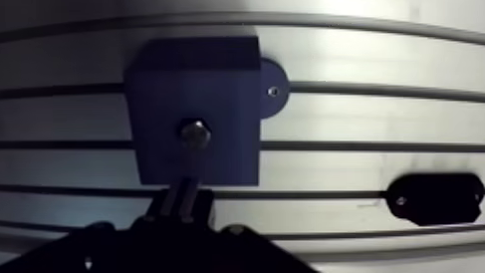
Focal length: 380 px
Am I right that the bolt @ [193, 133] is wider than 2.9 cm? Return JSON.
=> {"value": false}
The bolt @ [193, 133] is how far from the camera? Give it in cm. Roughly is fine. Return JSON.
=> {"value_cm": 21}
